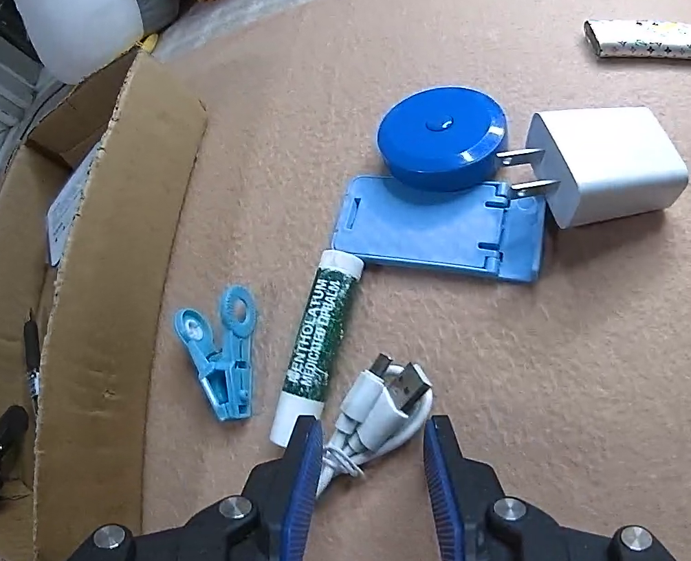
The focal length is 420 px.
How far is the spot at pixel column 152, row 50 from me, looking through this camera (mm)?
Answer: 327
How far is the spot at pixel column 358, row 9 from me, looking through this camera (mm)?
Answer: 220
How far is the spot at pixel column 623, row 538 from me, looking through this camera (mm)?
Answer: 55
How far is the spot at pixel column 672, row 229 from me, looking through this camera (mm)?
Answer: 115
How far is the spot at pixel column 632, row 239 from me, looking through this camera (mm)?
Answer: 120
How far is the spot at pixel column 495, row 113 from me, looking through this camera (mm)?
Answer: 142
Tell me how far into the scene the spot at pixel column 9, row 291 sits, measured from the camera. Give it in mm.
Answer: 238
